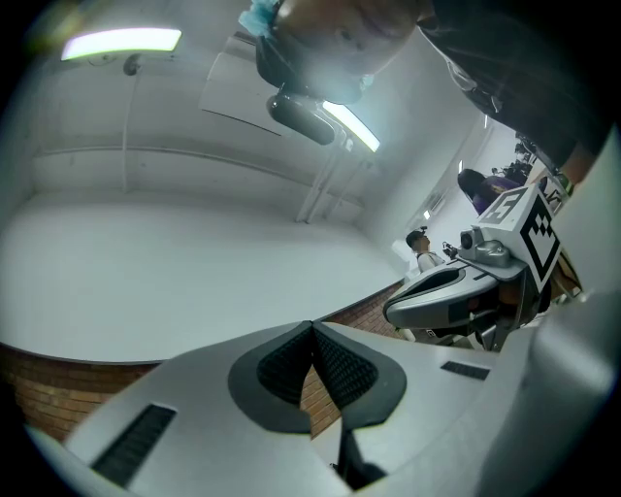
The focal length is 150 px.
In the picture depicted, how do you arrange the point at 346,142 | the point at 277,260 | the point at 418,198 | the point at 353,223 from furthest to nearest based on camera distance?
the point at 353,223 → the point at 418,198 → the point at 346,142 → the point at 277,260

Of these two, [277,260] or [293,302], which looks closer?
[293,302]

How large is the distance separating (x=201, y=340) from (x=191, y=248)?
0.703 meters

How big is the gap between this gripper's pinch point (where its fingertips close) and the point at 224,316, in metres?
0.881

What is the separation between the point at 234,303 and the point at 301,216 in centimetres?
160.2

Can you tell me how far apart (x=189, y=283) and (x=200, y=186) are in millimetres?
1294

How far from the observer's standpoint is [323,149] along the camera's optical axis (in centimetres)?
207.4

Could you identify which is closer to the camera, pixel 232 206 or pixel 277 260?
pixel 277 260

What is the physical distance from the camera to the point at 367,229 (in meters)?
3.335

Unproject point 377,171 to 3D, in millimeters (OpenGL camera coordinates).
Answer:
(1440, 1702, -2774)

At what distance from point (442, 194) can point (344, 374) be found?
7111 mm

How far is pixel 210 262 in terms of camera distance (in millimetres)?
954

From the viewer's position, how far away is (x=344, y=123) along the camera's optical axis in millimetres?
1454

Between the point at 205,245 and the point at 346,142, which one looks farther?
the point at 346,142

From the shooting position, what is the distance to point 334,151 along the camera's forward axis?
5.476 feet

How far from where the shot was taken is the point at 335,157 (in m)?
1.750

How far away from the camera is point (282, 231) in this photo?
1.755 metres

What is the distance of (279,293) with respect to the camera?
107.1 centimetres

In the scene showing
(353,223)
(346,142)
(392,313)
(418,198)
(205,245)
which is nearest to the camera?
(392,313)

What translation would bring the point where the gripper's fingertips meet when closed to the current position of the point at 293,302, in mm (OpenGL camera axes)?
(-141, -343, -956)

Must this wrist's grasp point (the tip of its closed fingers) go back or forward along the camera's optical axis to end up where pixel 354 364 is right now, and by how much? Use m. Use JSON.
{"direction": "back", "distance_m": 0.051}

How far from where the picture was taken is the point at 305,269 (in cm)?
142.7

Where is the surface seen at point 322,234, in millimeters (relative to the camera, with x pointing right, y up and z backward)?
(177, 241, -2233)

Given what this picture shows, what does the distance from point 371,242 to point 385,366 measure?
3.433 m

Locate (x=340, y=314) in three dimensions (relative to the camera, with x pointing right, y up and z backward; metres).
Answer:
(0.285, -0.641, -1.358)

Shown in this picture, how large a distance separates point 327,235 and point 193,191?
1940 millimetres

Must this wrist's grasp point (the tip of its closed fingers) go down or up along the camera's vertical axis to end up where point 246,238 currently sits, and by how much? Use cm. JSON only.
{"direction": "up", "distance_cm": 16.8}
